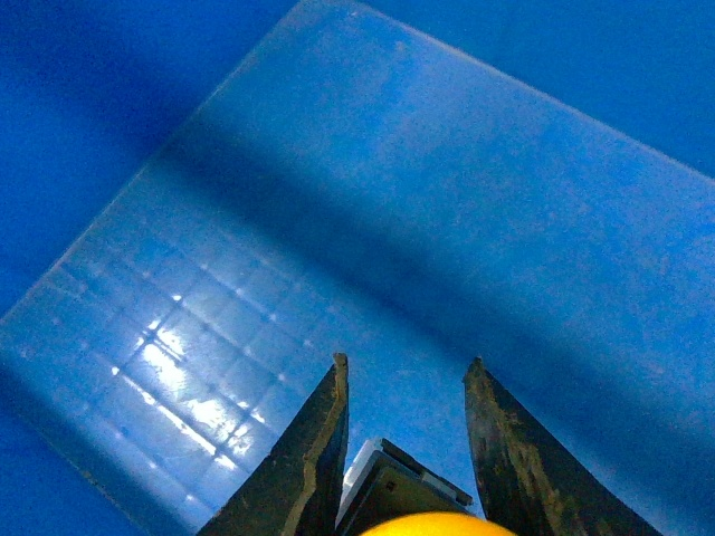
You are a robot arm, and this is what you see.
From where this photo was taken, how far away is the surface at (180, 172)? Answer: 10.5 inches.
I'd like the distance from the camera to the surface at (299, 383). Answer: 8.9 inches.
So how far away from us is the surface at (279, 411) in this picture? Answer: 8.7 inches.
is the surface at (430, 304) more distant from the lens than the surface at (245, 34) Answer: No.
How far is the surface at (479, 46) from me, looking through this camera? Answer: 10.3 inches.
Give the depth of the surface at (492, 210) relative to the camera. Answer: 9.7 inches.
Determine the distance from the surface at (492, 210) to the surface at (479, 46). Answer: 4.0 inches.
